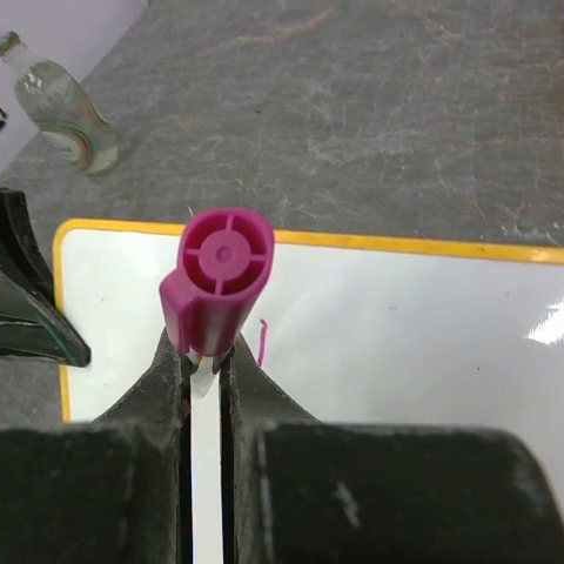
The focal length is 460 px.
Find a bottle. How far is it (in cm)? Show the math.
Position in the image: (53, 99)
Edge pixels: (32, 120), (79, 83)
Span in pixels = √((79 - 32)² + (120 - 83)²) = 60 px
Real span ≈ 6.6 cm
Distance from the camera = focal length · real span / span in pixels = 460 · 6.6 / 60 = 50.6 cm
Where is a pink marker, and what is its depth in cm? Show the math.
Position in the image: (217, 281)
Edge pixels: (178, 265), (257, 299)
Span in pixels = √((257 - 178)² + (299 - 265)²) = 86 px
Real span ≈ 1.2 cm
Distance from the camera = focal length · real span / span in pixels = 460 · 1.2 / 86 = 6.4 cm
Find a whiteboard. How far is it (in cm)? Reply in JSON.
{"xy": [425, 335], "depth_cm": 19.3}
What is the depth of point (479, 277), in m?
0.18
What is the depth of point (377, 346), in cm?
20.6
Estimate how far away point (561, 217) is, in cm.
31.9
